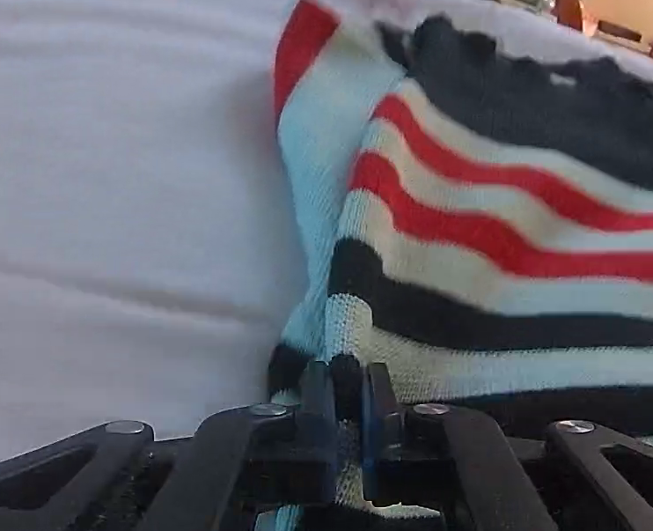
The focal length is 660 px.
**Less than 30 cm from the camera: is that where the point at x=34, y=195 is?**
Yes.

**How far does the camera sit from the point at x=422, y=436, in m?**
~0.103 m.

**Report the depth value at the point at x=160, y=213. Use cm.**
~20.4 cm.

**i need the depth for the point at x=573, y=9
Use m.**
~1.072 m.

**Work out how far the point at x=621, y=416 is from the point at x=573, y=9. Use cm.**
~110.2 cm.

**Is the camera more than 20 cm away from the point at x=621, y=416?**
No.

